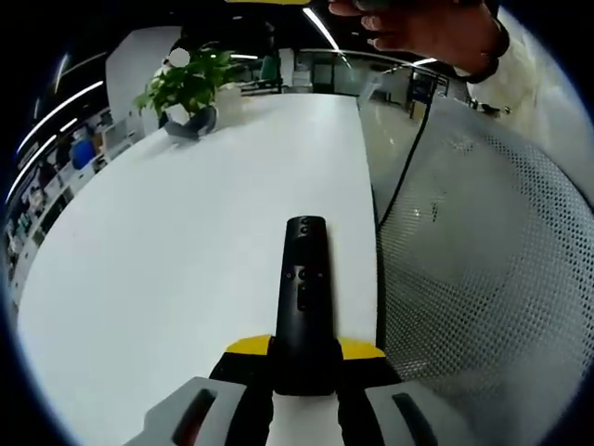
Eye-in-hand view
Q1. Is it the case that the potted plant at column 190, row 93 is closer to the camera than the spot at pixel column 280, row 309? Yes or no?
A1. No.

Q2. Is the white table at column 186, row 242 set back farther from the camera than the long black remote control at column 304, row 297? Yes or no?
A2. Yes.

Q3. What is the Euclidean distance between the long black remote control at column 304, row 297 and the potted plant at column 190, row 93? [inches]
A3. 25.5 in.

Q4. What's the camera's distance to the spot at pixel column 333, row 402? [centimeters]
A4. 9.2 cm.

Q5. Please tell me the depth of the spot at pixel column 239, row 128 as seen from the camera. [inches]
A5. 18.8 in.

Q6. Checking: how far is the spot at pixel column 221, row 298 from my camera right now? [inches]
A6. 5.7 in.

